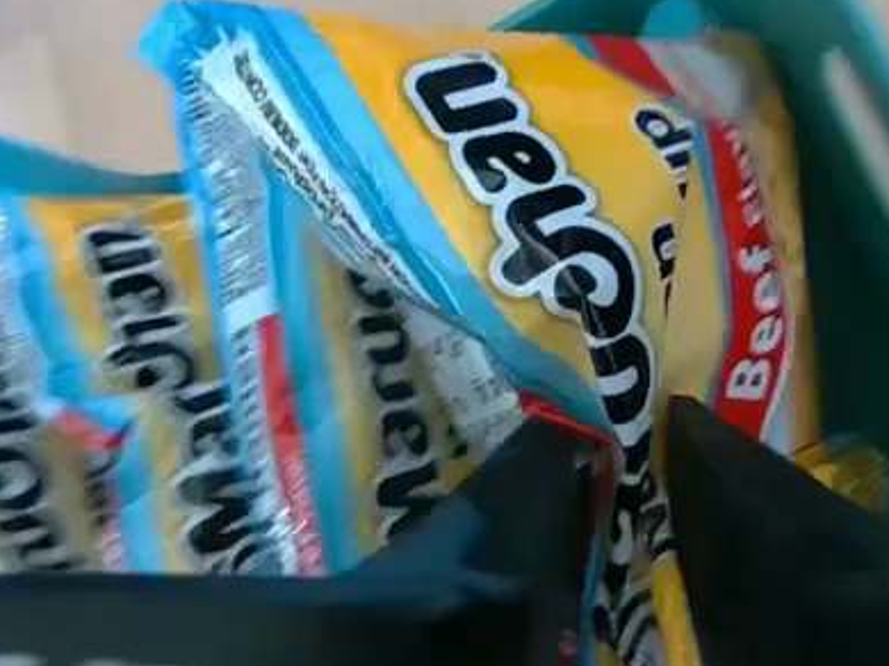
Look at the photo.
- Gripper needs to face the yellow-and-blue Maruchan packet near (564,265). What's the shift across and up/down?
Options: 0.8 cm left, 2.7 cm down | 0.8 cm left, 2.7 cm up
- 0.8 cm left, 2.7 cm up
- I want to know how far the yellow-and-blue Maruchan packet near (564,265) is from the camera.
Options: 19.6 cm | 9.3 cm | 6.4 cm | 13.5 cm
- 9.3 cm
